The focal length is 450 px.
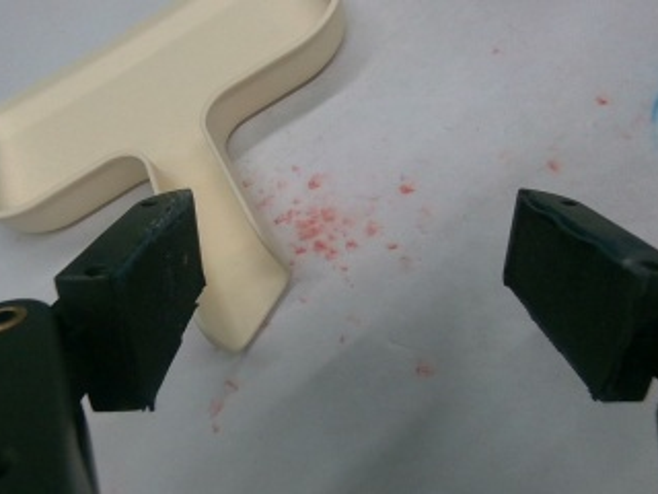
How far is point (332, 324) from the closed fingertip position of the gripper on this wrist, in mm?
39

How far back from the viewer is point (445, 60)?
167 millimetres

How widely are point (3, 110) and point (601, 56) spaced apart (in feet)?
0.88

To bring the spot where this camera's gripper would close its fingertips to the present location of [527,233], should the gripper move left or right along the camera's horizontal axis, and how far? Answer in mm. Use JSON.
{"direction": "right", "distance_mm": 38}

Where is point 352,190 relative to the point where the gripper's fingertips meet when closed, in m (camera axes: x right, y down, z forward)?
(0.003, -0.015, 0.046)

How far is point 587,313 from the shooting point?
0.265ft

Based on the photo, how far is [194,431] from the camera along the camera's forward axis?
0.13 metres

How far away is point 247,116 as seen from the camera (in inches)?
6.99

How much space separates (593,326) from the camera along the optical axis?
80mm

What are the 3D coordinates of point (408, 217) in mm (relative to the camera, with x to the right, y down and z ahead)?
(26, -10, 144)

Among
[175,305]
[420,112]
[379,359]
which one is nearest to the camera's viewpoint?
[175,305]

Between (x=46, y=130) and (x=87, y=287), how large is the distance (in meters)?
0.18

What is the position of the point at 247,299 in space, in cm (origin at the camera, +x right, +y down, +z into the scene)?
(-2.6, 1.7, 14.5)

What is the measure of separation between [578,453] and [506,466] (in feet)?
0.06

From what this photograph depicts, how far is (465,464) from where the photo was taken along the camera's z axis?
11.1cm

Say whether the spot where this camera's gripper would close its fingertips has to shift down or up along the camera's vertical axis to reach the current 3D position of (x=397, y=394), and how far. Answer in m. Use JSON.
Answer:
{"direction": "down", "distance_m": 0.045}

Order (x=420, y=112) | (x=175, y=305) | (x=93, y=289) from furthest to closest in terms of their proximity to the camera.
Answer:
(x=420, y=112) → (x=175, y=305) → (x=93, y=289)

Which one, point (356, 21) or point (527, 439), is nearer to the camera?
point (527, 439)

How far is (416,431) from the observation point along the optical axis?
117mm

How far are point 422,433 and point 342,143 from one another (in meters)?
0.10

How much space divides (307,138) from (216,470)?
0.375 feet

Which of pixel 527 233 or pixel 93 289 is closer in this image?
pixel 93 289

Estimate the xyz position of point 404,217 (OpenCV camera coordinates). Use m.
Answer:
(0.024, -0.010, 0.144)

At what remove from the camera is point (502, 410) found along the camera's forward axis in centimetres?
11.4

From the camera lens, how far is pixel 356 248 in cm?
14.4

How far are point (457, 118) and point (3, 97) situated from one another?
23.2 centimetres
